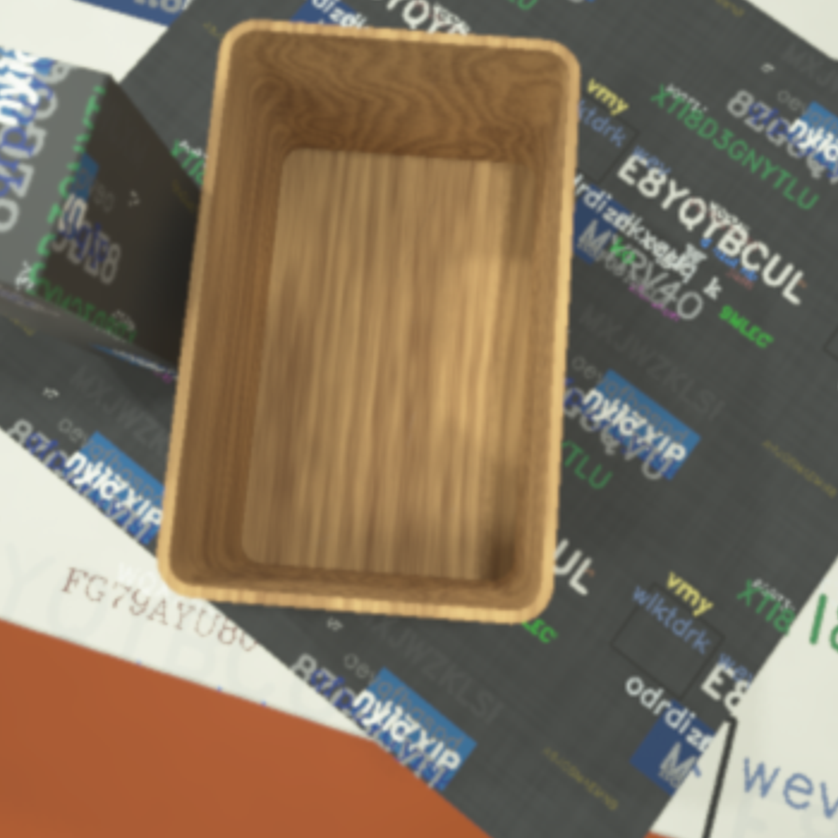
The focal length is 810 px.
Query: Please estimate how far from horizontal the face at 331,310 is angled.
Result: around 0 deg
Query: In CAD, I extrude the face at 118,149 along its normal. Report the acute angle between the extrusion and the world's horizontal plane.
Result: around 0 deg
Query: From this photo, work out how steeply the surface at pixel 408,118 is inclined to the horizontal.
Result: around 90 deg
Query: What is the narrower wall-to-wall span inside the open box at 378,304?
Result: around 11.1 cm
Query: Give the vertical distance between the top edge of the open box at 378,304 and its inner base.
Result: around 9.1 cm
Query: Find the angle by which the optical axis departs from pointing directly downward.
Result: around 6 deg
